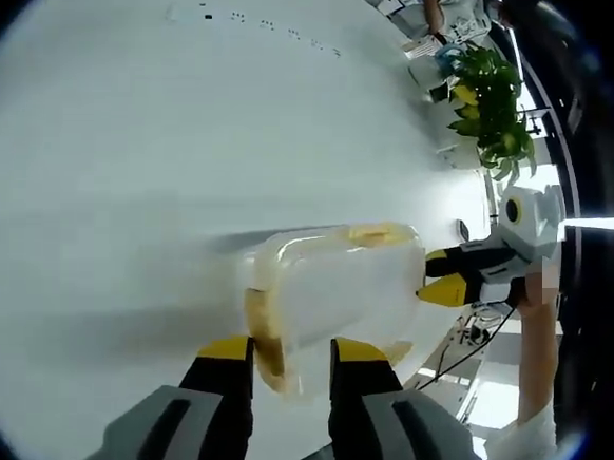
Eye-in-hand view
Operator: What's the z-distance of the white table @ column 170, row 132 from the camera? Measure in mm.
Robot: about 136 mm
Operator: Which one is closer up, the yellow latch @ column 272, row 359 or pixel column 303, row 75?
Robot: the yellow latch @ column 272, row 359
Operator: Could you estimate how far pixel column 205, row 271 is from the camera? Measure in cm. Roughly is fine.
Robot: about 15 cm
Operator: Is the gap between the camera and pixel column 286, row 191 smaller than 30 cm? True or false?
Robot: true
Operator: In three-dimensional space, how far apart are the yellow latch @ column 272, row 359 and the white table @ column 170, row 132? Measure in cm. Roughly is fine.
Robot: about 17 cm
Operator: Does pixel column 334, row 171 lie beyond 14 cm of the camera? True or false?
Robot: true
